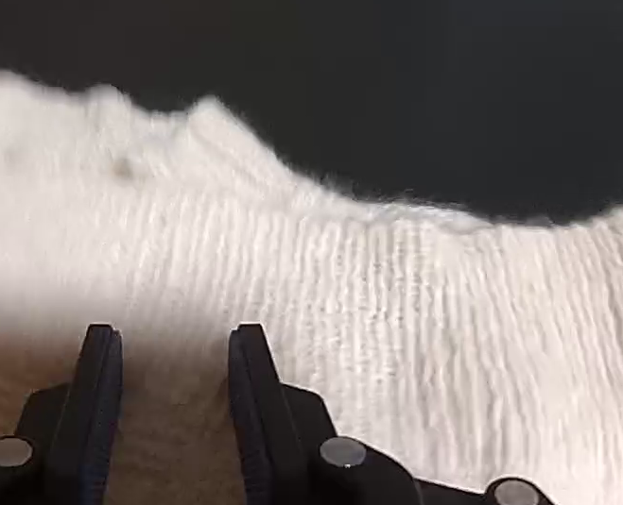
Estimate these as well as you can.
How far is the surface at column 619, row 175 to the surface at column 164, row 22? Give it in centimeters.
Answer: 22.8 cm
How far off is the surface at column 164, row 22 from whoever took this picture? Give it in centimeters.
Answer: 26.2 cm
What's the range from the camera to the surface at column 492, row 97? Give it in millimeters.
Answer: 248 mm
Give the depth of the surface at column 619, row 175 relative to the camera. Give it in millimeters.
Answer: 230 mm
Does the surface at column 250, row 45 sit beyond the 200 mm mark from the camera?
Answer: Yes
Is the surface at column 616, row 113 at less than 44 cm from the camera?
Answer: Yes
